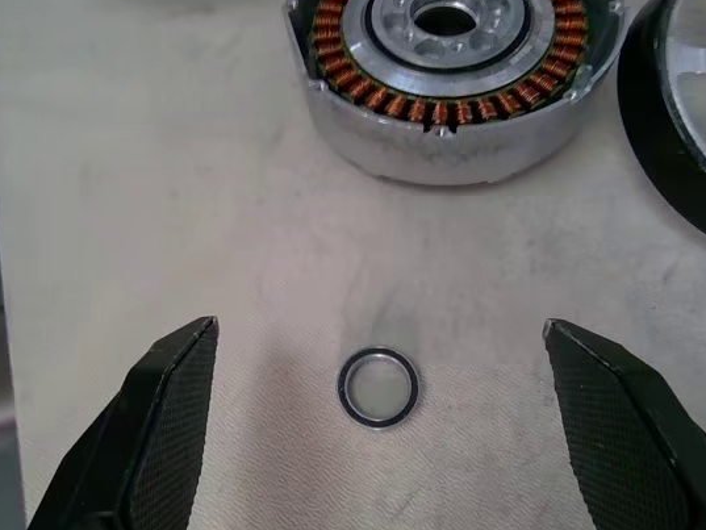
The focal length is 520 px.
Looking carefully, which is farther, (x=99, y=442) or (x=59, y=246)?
(x=59, y=246)

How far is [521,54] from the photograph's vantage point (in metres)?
0.140

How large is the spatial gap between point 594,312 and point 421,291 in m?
0.044

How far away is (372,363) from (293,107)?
0.090 metres

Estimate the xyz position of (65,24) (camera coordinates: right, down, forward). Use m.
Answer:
(-0.114, -0.096, 0.196)

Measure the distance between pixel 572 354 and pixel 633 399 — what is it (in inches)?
0.77

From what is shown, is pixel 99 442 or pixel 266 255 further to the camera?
pixel 266 255

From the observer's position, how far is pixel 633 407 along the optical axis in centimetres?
7.5

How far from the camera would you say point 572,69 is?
0.140 meters

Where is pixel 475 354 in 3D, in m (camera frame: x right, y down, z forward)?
(0.030, 0.022, 0.131)

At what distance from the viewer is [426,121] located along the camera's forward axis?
0.136 meters

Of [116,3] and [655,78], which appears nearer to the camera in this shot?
[655,78]

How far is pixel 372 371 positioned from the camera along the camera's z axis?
0.130m

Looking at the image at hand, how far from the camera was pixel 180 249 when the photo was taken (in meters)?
0.148

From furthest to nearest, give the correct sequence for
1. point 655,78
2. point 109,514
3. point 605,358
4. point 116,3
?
point 116,3, point 655,78, point 605,358, point 109,514

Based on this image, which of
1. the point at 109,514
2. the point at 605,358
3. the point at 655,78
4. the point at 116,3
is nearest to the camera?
the point at 109,514

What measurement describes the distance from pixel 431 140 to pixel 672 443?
8.5 cm

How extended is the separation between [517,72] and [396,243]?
5.5cm

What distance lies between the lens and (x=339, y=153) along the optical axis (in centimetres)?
15.7

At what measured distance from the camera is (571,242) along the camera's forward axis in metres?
0.143

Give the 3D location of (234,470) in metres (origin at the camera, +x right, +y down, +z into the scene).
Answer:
(-0.028, 0.049, 0.123)

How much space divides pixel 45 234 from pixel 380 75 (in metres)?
0.112

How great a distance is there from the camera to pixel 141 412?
7.0cm
